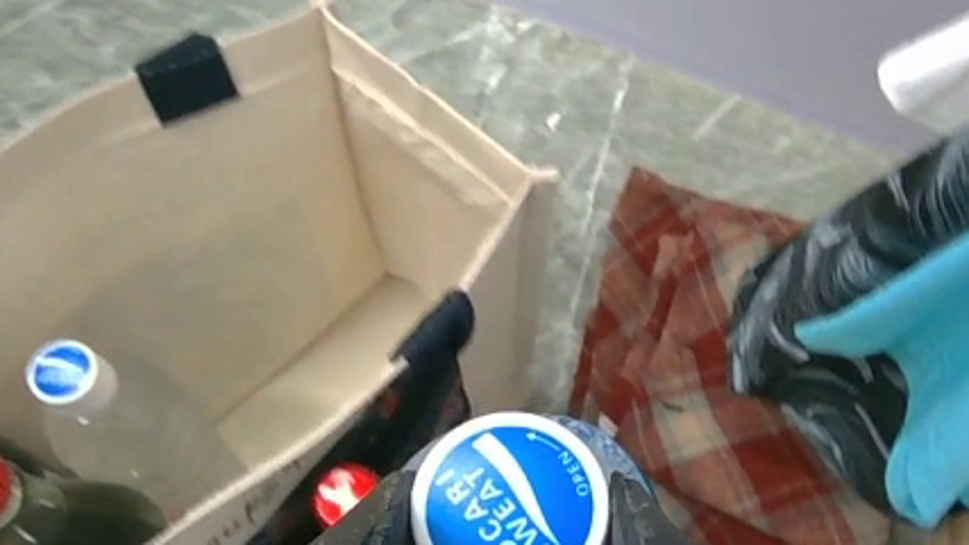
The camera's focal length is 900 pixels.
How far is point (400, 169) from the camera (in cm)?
46.4
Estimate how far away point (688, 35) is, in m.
0.697
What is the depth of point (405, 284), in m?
0.634
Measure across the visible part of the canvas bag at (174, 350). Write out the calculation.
True span ≈ 19.7 cm
Edge pixels: (38, 124), (274, 514)
Apparent span = sqrt((274 - 38)^2 + (514 - 124)^2) = 456 px
